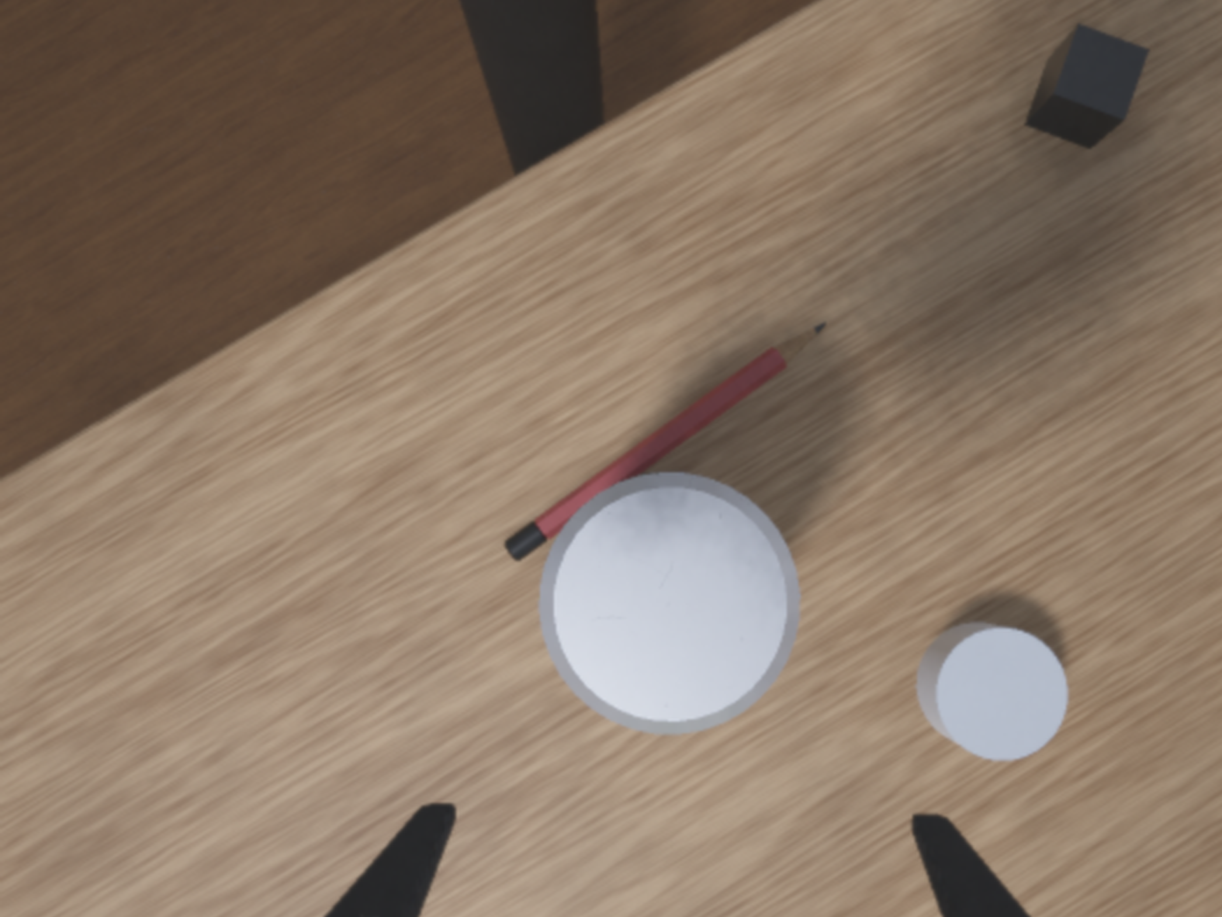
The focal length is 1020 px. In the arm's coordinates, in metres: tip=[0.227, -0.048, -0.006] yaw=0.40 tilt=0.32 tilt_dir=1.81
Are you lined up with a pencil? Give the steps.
Pencil: pixel (659, 443)
Spot straight below the gripper: (663, 715)
Gap right in the picture: about 0.002 m
Gap up in the picture: about 0.079 m
Picture right, in the arm's axes = (cos(yaw), sin(yaw)) = (cos(0.40), sin(0.40)) = (0.921, 0.389)
Picture up, in the arm's axes = (-sin(yaw), cos(yaw)) = (-0.389, 0.921)
Move = gap right * picture right + gap up * picture up = 0.002 * (0.921, 0.389) + 0.079 * (-0.389, 0.921) = (-0.029, 0.074) m
New position = tip + move = (0.227, -0.048) + (-0.029, 0.074) = (0.198, 0.026) m
Distance to move = sqrt((-0.029)^2 + 0.074^2) = 0.079 m
Lined up (within 0.02 m)? 0.079 >= 0.02, so no
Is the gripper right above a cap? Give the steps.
Cap: pixel (992, 690)
Spot straight below the gripper: (663, 715)
Gap right in the picture: about 0.117 m
Gap up in the picture: about -0.007 m (measured parallel to the ground, though from here the point appears above the landing spot)
Picture right, in the arm's axes = (cos(yaw), sin(yaw)) = (cos(0.40), sin(0.40)) = (0.921, 0.389)
Picture up, in the arm's axes = (-sin(yaw), cos(yaw)) = (-0.389, 0.921)
Move = gap right * picture right + gap up * picture up = 0.117 * (0.921, 0.389) + (-0.007) * (-0.389, 0.921) = (0.110, 0.039) m
New position = tip + move = (0.227, -0.048) + (0.110, 0.039) = (0.337, -0.009) m
Distance to move = sqrt(0.110^2 + 0.039^2) = 0.117 m
Lined up (within 0.02 m)? 0.117 >= 0.02, so no
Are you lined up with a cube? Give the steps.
Cube: pixel (1085, 87)
Spot straight below the gripper: (663, 715)
Gap right in the picture: about 0.149 m
Gap up in the picture: about 0.203 m
Picture right, in the arm's axes = (cos(yaw), sin(yaw)) = (cos(0.40), sin(0.40)) = (0.921, 0.389)
Picture up, in the arm's axes = (-sin(yaw), cos(yaw)) = (-0.389, 0.921)
Move = gap right * picture right + gap up * picture up = 0.149 * (0.921, 0.389) + 0.203 * (-0.389, 0.921) = (0.058, 0.245) m
New position = tip + move = (0.227, -0.048) + (0.058, 0.245) = (0.285, 0.197) m
Distance to move = sqrt(0.058^2 + 0.245^2) = 0.252 m
Lined up (within 0.02 m)? 0.252 >= 0.02, so no
